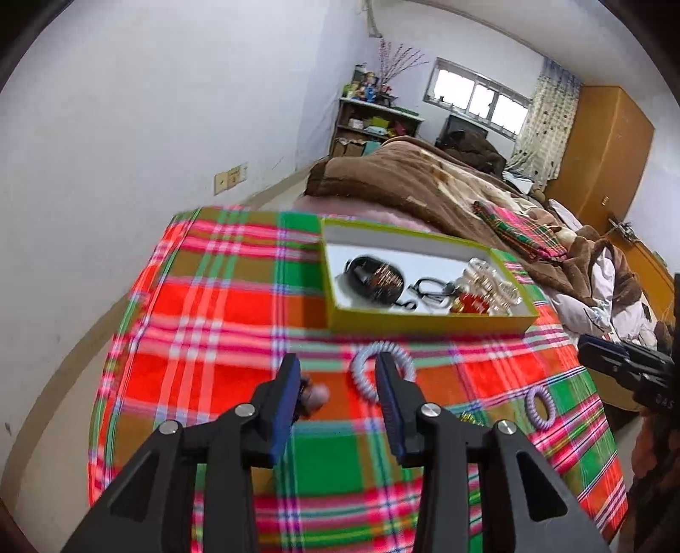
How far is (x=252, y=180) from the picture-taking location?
3.984ft

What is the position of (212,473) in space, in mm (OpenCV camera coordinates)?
(-31, 46, 49)

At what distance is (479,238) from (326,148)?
1.860 metres

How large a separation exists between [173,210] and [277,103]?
793 millimetres

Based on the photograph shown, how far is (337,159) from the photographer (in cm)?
52.7

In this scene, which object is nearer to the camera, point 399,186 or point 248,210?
point 248,210

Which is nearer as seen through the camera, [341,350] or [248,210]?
[341,350]

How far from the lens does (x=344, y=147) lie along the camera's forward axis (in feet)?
6.761

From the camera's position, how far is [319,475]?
0.138 metres

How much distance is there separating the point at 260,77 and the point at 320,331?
1214 mm

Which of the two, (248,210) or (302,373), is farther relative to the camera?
(248,210)

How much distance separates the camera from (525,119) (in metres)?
1.589

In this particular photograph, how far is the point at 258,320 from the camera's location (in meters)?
0.217

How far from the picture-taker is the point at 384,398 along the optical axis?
0.308 feet

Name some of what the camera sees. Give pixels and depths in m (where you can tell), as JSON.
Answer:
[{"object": "pink bead", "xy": [313, 394], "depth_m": 0.171}, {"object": "pale coil hair tie", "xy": [359, 371]}, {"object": "plaid worktop", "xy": [204, 306], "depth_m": 0.212}]

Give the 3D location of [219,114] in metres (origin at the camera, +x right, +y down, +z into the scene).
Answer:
(-0.449, -0.685, 0.759)

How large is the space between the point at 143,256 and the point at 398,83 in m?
2.524

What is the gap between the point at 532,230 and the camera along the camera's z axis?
77.9cm
